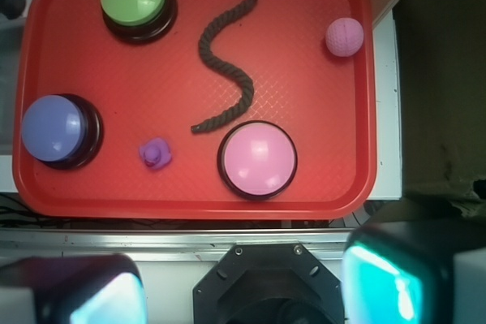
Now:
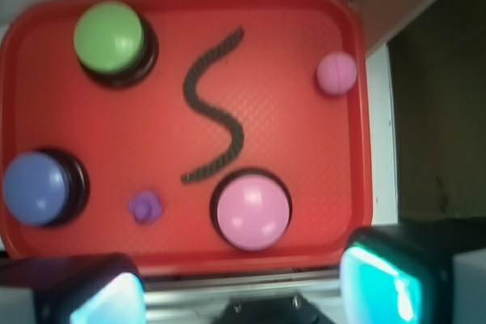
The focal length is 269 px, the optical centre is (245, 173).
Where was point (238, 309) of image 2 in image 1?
[239, 253]
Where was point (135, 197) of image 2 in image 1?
[147, 144]
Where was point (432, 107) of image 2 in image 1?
[436, 75]
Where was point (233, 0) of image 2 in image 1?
out of view
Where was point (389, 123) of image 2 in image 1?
[395, 91]
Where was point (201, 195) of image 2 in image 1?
[210, 145]
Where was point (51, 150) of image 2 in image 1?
[70, 96]
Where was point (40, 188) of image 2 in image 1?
[58, 128]
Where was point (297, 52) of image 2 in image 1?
[307, 19]
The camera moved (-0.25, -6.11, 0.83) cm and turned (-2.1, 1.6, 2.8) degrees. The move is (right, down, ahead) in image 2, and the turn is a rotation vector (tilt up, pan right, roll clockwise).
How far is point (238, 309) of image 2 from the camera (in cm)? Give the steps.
Match in image 1: (239, 253)
Lens distortion: small
With the camera's turn undone = (239, 253) rotated by (2.1, -1.6, -2.8) degrees = (235, 243)
Parallax in y = 243 - 309 = -66 px
Pixels from centre = 243 - 173 = 70 px
Depth = (focal length × move down - pixels from centre × move ahead) / parallax = (269 × (-6.11) - 70 × 0.83) / (-66) = (-1643.59 - 58.1) / (-66) = -1701.69 / (-66) = 25.8 cm
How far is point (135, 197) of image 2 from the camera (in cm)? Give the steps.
Match in image 1: (147, 144)
Lens distortion: small
With the camera's turn undone = (147, 144) rotated by (2.1, -1.6, -2.8) degrees = (136, 139)
Parallax in y = 139 - 197 = -58 px
Pixels from centre = 139 - 173 = -34 px
Depth = (focal length × move down - pixels from centre × move ahead) / parallax = (269 × (-6.11) - (-34) × 0.83) / (-58) = (-1643.59 - (-28.22)) / (-58) = -1615.37 / (-58) = 27.9 cm
